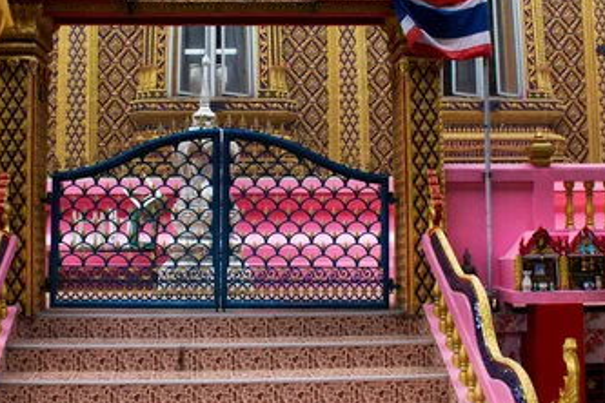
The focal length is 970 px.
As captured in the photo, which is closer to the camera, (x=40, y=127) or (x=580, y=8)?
(x=40, y=127)

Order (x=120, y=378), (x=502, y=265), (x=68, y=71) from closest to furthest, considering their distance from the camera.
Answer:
(x=120, y=378)
(x=502, y=265)
(x=68, y=71)

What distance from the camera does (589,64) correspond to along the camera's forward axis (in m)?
12.5

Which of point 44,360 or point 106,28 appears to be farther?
point 106,28

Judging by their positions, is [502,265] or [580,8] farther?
[580,8]

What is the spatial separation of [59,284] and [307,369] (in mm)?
2025

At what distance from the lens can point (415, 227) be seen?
24.3 feet

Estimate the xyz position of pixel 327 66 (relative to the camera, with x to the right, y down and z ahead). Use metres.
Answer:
(0.32, -1.69, 12.01)

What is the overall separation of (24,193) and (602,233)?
4.40m

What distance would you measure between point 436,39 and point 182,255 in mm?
2510

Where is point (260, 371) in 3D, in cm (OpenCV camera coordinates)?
(-29, 116, 669)

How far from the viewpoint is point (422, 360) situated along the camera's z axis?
685 cm

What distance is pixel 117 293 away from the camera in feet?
24.0

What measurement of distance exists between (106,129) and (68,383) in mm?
5794

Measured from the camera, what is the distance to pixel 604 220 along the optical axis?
8621mm

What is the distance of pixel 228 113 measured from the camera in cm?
1134

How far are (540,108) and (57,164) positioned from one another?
19.5 ft

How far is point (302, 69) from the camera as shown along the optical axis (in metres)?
11.9

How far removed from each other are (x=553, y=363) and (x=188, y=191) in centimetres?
322

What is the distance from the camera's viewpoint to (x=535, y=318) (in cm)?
742

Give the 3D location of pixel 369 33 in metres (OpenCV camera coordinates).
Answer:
(0.85, -2.13, 12.21)

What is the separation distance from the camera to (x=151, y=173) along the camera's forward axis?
7243 mm

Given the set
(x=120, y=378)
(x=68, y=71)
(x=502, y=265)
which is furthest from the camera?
(x=68, y=71)
